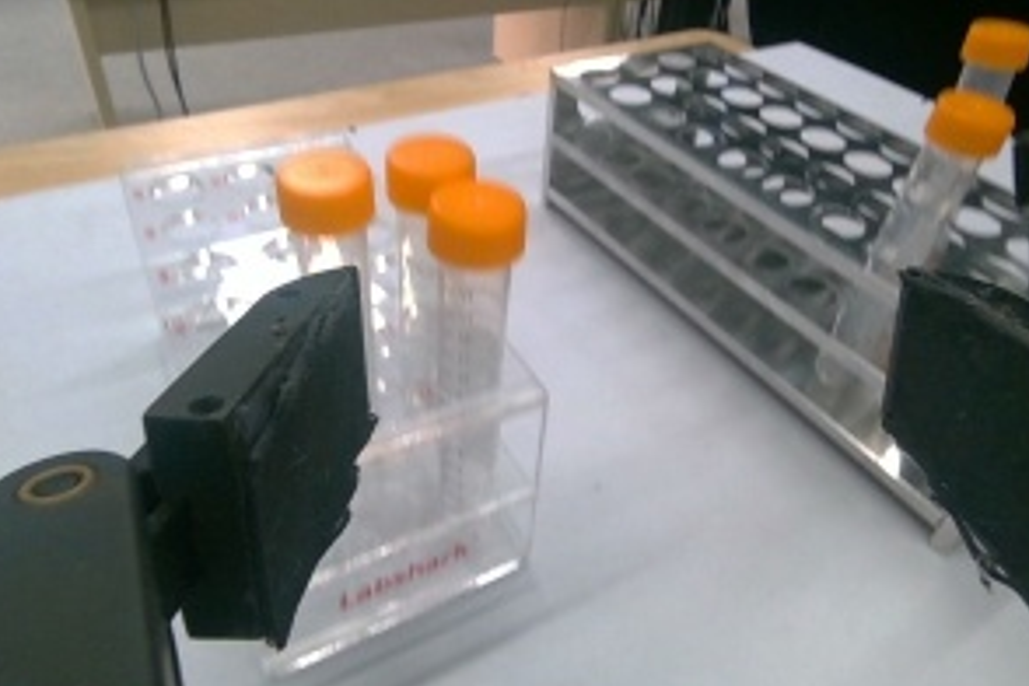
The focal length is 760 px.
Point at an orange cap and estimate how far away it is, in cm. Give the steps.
Location: (323, 180)
Endpoints: (278, 190), (372, 190)
Span in the image = 372 - 278 = 94 px
Real span ≈ 2.0 cm
Depth = focal length * real span / span in the image = 760 * 2.0 / 94 = 16.2 cm
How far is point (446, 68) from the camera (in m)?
2.238
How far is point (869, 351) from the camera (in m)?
0.249
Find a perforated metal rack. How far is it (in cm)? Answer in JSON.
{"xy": [715, 173], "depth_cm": 28.4}
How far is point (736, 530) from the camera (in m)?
0.245
